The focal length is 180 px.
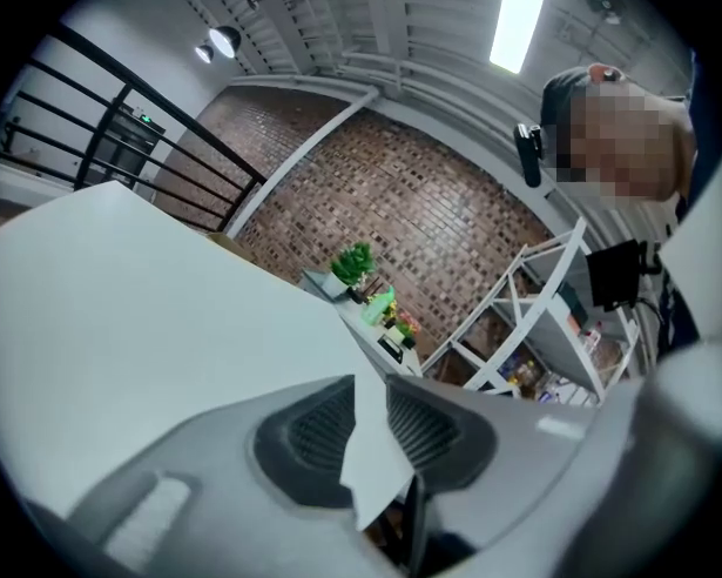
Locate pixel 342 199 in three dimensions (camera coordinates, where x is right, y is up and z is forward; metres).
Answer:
(-0.160, 0.767, 1.409)

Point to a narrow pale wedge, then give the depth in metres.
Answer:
[370,443], 0.246 metres

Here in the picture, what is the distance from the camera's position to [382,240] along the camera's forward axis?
1.331 metres

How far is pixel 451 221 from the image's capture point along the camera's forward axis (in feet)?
4.045

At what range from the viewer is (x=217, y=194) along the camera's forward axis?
118.7 centimetres

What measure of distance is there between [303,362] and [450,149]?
6.196ft

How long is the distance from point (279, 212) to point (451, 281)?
1608mm

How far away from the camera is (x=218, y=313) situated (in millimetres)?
237

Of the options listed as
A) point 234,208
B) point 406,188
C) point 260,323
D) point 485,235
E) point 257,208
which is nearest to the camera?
point 260,323

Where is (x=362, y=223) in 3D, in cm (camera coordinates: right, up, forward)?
(1.0, 52.3, 136.7)

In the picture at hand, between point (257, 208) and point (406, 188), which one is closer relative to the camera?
point (406, 188)

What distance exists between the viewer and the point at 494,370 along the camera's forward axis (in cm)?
58.9

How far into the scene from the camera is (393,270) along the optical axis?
1.303 metres

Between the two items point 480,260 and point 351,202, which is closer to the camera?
point 480,260

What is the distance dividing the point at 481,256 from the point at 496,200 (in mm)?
524

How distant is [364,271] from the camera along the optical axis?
29.69 inches

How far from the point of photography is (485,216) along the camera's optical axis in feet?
3.853

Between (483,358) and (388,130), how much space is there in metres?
2.014
